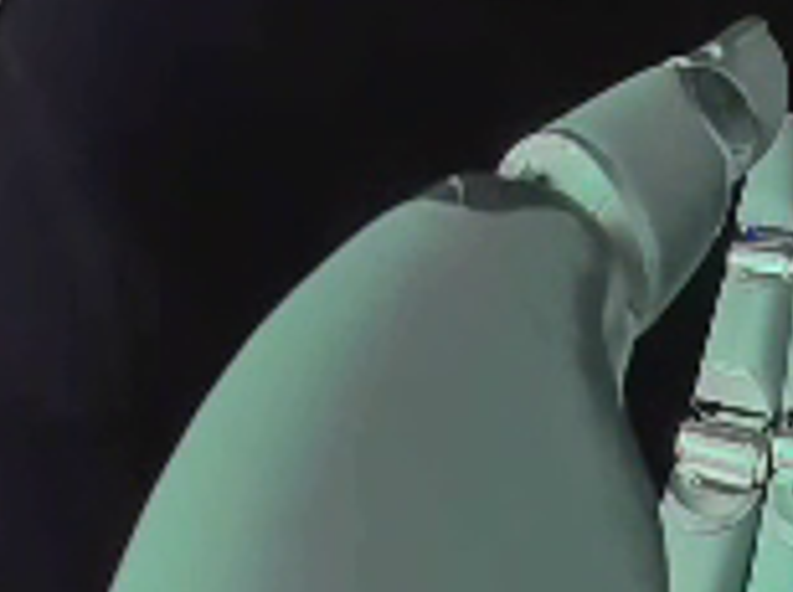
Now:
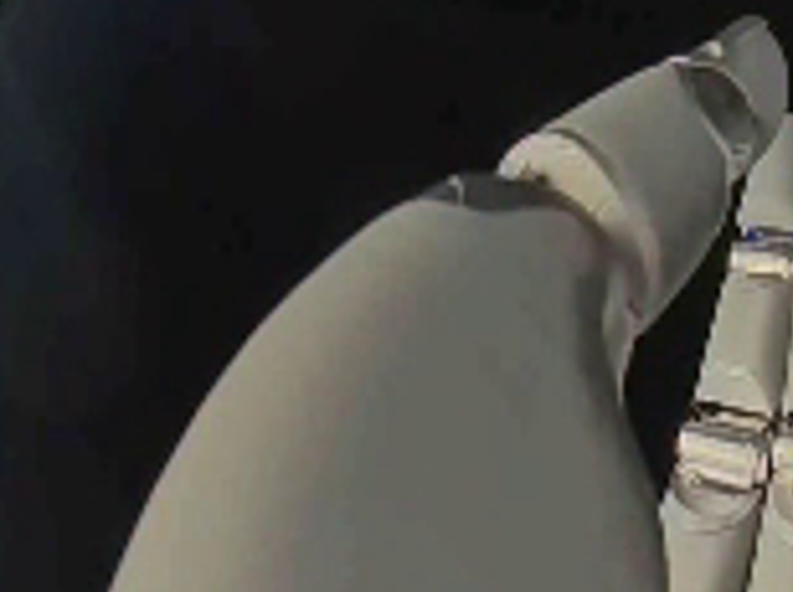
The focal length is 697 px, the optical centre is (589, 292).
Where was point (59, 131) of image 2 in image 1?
[65, 126]
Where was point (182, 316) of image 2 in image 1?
[189, 308]
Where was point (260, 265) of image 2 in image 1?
[266, 256]
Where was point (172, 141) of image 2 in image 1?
[178, 134]
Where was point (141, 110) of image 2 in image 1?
[147, 104]
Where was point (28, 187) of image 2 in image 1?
[34, 183]
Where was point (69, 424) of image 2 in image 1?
[76, 418]
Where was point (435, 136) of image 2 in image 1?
[441, 124]
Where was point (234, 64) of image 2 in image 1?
[239, 56]
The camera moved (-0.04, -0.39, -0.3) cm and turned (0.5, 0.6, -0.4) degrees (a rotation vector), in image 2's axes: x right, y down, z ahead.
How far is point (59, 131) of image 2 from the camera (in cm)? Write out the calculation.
Match in image 1: (65, 126)
Lens distortion: too large to triangulate
Depth ≈ 87.1 cm
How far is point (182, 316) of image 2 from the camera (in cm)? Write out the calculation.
Match in image 1: (189, 308)
Lens distortion: too large to triangulate
Depth ≈ 72.6 cm
